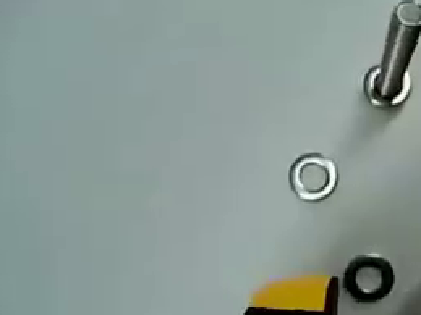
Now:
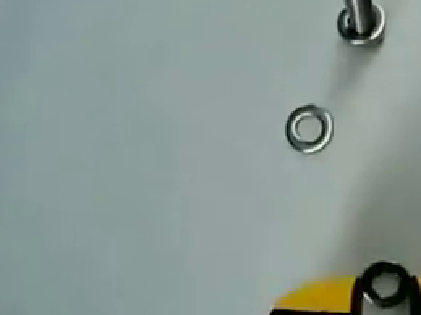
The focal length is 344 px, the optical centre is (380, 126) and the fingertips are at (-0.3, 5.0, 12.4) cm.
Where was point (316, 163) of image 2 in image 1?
[313, 211]
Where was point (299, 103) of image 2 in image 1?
[307, 150]
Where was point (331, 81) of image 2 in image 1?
[344, 133]
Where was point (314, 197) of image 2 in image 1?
[304, 244]
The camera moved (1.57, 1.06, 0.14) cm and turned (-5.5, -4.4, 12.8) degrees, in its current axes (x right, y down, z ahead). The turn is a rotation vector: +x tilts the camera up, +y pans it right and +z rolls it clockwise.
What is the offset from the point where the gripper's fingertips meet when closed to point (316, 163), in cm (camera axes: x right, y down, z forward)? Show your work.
Match in image 1: (313, 211)
Lens distortion: small
With the camera's turn undone = (313, 211) rotated by (5.5, 4.4, -12.8) degrees = (357, 186)
Disparity in x = 357 - 316 = 41 px
Pixels from centre = 357 - 380 = -23 px
Depth = (focal length × move right - pixels from centre × move ahead) / disparity = (344 × 1.57 - (-23) × 0.14) / 41 = (540.08 - (-3.22)) / 41 = 543.3 / 41 = 13.3 cm
Right of the camera = (x - centre x) × depth / focal length = (316 - 380) × 13.3 / 344 = -2.5 cm
Down from the camera = (y - centre y) × depth / focal length = (163 - 126) × 13.3 / 344 = 1.4 cm
From the fingertips = (right, down, depth) - fingertips = (-2.5, 1.4, 13.3) - (-0.3, 5.0, 12.4) = (-2.2, -3.6, 0.9) cm
If I closed now, would that point be between the fingertips? no
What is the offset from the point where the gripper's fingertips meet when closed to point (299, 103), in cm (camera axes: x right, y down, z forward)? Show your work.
Match in image 1: (307, 150)
Lens distortion: small
With the camera's turn undone = (307, 150) rotated by (5.5, 4.4, -12.8) degrees = (338, 129)
Disparity in x = 338 - 299 = 39 px
Pixels from centre = 338 - 380 = -42 px
Depth = (focal length × move right - pixels from centre × move ahead) / disparity = (344 × 1.57 - (-42) × 0.14) / 39 = (540.08 - (-5.88)) / 39 = 545.96 / 39 = 14.0 cm
Right of the camera = (x - centre x) × depth / focal length = (299 - 380) × 14.0 / 344 = -3.3 cm
Down from the camera = (y - centre y) × depth / focal length = (103 - 126) × 14.0 / 344 = -0.9 cm
From the fingertips = (right, down, depth) - fingertips = (-3.3, -0.9, 14.0) - (-0.3, 5.0, 12.4) = (-3.0, -5.9, 1.6) cm
If I closed now, would that point be between the fingertips? no
